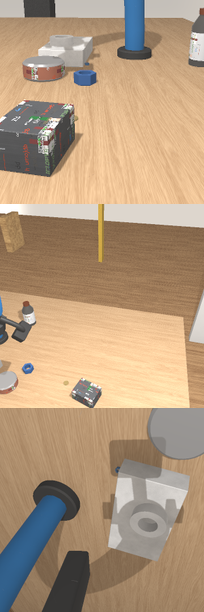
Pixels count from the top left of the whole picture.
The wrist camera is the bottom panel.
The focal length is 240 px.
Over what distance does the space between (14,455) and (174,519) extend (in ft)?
0.986

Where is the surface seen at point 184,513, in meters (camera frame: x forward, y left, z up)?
(0.405, -0.144, -0.006)

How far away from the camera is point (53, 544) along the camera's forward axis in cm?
61.4

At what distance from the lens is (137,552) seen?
18.09 inches

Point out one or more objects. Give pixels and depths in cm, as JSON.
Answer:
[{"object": "can", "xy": [184, 430], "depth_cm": 27.3}, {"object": "box", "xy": [140, 491], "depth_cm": 35.4}]

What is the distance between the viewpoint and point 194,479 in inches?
13.85

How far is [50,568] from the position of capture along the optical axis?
708mm

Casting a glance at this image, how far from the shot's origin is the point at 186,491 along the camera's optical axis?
1.069 feet

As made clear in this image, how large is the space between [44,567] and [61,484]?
35.5 centimetres

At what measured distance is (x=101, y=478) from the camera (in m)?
0.413

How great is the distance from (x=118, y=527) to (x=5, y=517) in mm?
307

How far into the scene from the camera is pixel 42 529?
0.400 m

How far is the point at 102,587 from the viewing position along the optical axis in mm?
694

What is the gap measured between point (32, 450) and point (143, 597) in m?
0.486

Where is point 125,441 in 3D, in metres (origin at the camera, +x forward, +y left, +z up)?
(0.348, -0.035, 0.100)
